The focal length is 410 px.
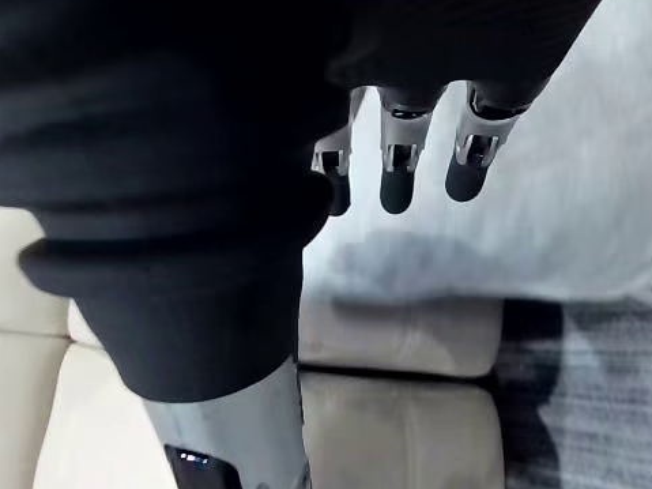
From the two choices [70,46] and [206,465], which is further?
[206,465]

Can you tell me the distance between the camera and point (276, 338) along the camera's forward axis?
0.204 feet

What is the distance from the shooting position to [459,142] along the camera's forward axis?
0.161 meters

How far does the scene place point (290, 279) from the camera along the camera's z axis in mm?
62

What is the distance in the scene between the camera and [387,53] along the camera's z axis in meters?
0.072

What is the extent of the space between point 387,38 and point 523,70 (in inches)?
1.24

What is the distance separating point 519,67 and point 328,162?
0.092 metres

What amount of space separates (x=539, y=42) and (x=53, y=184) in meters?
0.079

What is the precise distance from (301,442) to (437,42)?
0.074m

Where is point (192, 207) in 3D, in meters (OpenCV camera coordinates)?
(-0.016, -0.004, 0.051)

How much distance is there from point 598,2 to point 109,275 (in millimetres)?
87

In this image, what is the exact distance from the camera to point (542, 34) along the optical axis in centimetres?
7.4

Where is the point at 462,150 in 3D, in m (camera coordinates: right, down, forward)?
(0.052, -0.035, 0.162)

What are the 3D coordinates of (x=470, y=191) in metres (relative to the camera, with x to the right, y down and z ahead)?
(0.060, -0.022, 0.177)

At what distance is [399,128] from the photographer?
17.0 centimetres

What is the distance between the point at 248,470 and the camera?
0.216 feet

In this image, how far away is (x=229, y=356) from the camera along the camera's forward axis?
5.9cm

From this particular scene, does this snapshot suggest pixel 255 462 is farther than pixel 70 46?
Yes

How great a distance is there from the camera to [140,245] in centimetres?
5.2

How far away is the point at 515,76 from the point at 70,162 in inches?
3.06
